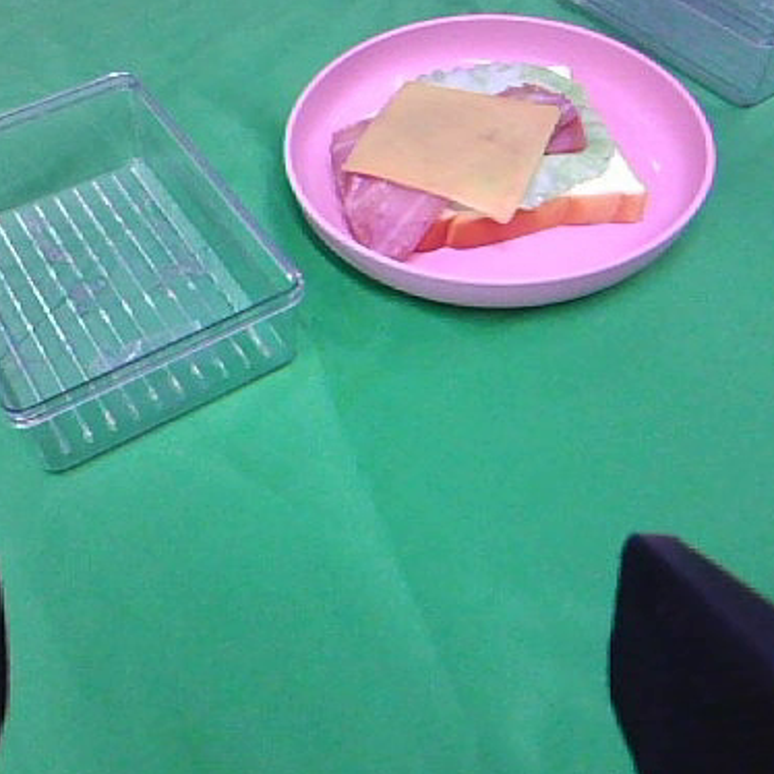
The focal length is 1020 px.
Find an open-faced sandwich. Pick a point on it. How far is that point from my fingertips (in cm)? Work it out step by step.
Where the fingertips would meet: pixel (303, 612), depth: about 12.1 cm
Open-faced sandwich: pixel (481, 156), depth: about 50.2 cm
Ahead = object depth - fingertip depth = 50.2 - 12.1 = 38.1 cm
Right of the fingertips: about 8.7 cm
Down from the fingertips: about -12.4 cm
Distance = sqrt(ahead^2 + right^2 + down^2) = sqrt(38.1^2 + 8.7^2 + (-12.4)^2) = 41.0 cm
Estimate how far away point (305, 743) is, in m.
0.352
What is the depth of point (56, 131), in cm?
53.2
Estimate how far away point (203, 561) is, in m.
0.400
